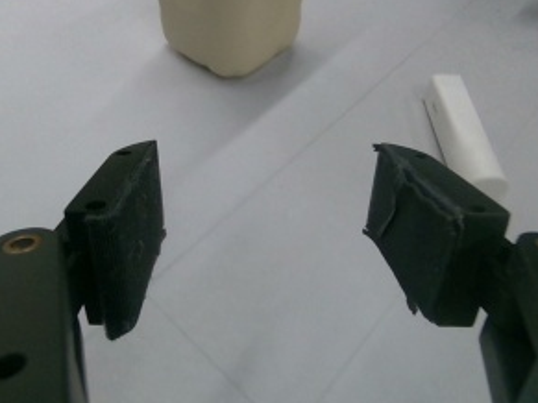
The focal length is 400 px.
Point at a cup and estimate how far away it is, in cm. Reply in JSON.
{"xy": [233, 26], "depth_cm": 24.0}
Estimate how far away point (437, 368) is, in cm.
17.5
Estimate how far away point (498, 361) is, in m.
0.072
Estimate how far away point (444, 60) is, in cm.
29.7
